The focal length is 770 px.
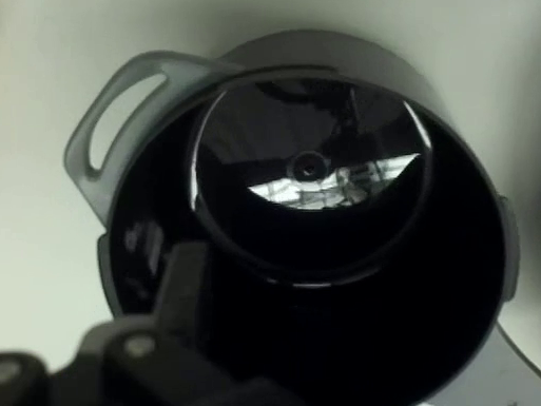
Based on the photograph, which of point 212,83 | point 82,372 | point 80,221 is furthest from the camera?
point 80,221

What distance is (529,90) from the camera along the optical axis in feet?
0.893

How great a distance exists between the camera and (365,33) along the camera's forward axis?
0.881 feet

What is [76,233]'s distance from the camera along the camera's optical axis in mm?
308

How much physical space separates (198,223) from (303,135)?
0.051 m

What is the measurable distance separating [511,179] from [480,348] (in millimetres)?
88

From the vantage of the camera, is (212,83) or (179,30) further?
(179,30)

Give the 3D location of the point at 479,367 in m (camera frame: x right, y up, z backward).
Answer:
(0.062, -0.048, -0.231)

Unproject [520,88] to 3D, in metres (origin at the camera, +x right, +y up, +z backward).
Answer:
(0.088, 0.041, -0.272)

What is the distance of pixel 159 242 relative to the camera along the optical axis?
0.826 ft

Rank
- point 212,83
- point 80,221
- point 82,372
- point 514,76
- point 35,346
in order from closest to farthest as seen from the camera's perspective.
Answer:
1. point 82,372
2. point 212,83
3. point 514,76
4. point 80,221
5. point 35,346

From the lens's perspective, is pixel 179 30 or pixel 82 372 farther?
pixel 179 30

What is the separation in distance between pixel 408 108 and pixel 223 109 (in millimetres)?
67

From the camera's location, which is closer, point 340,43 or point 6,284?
point 340,43

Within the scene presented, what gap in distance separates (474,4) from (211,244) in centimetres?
12.7

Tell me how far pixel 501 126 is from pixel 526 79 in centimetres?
1.9

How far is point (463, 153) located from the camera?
0.209m

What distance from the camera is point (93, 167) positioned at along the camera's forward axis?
0.757ft

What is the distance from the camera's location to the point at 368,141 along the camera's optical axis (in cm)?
28.1

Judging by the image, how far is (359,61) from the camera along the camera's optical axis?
8.78 inches

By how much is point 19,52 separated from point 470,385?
19.2cm

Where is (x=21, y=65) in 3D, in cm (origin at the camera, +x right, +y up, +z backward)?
(-9.1, 5.0, -28.2)

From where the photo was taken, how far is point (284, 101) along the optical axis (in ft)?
0.910
